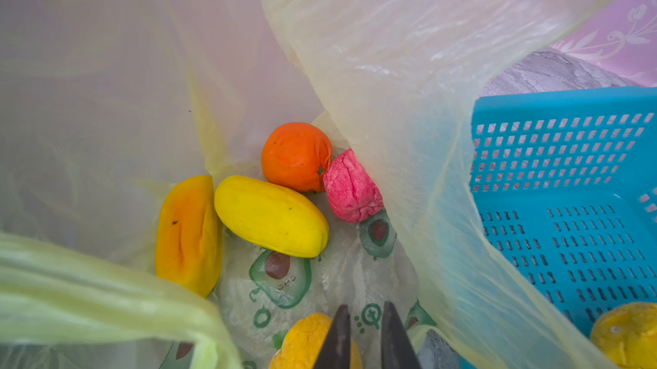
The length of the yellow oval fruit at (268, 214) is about 0.12 m.
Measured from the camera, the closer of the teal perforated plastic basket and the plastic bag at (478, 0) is the plastic bag.
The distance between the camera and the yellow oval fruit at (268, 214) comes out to 0.24 m.
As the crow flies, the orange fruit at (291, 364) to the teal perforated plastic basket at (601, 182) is 0.33 m.
